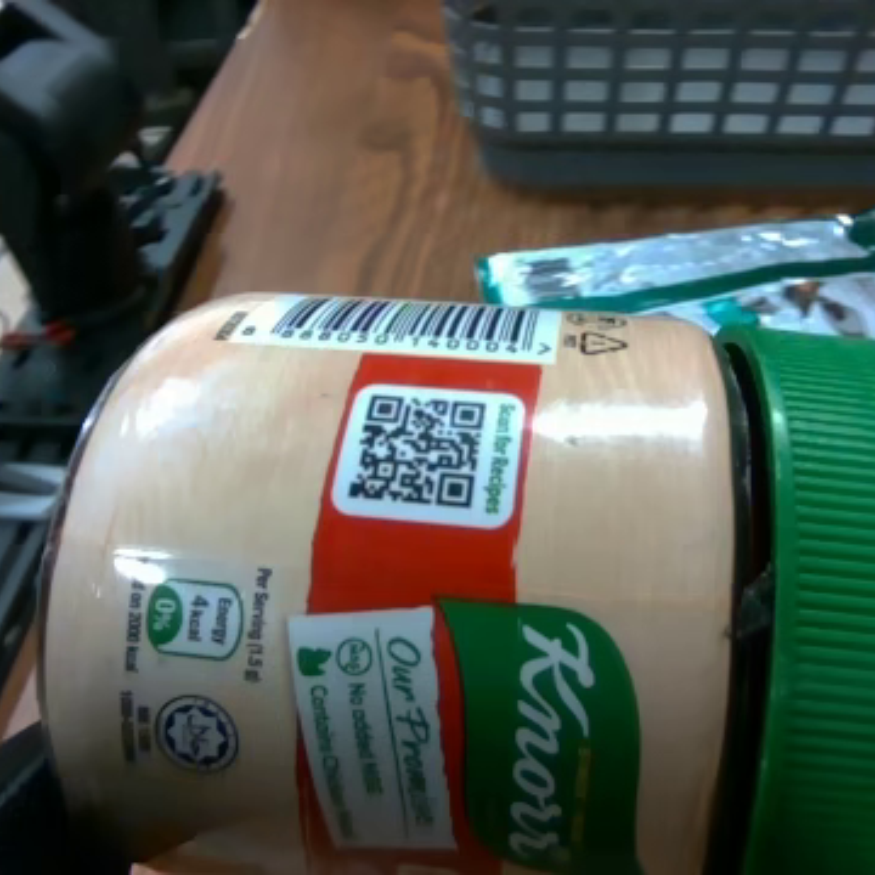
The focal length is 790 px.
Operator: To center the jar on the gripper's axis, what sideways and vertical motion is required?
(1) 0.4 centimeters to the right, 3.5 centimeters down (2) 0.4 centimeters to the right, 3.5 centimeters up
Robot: 2
